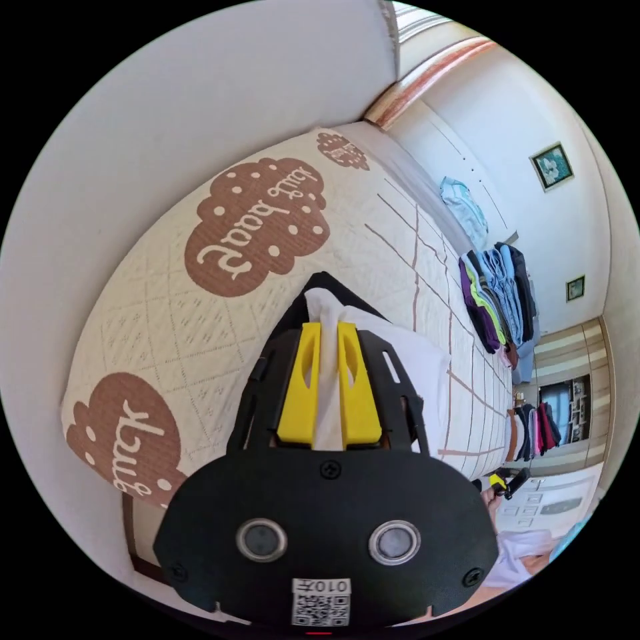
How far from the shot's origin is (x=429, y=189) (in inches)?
40.18

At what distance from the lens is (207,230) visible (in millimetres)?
209

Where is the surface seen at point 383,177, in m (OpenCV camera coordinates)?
(0.235, -0.578, 0.564)

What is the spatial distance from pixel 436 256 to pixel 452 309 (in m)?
0.21

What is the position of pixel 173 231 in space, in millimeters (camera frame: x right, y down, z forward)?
(-204, -129, 184)

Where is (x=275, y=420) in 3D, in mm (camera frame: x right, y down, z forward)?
(-19, 36, 66)

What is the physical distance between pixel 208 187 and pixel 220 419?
342mm

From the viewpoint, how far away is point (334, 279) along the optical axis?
262mm

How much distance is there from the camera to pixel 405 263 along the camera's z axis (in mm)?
448

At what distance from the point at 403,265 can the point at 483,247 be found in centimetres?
181.8

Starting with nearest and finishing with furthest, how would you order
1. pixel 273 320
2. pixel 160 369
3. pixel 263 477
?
pixel 263 477
pixel 160 369
pixel 273 320

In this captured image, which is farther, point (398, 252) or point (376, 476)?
point (398, 252)

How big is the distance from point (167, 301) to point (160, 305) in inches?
0.40

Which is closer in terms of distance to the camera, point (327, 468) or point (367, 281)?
point (327, 468)

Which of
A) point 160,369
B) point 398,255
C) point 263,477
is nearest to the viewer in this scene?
point 263,477

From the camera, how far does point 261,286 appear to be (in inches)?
9.27

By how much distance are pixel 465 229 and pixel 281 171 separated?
1918 mm

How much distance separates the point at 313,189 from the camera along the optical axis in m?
0.33

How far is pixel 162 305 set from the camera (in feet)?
0.54

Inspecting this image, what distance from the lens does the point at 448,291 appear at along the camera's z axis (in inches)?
22.37

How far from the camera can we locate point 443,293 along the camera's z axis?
538 millimetres

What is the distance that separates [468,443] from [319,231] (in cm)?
77.8

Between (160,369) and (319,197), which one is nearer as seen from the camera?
(160,369)
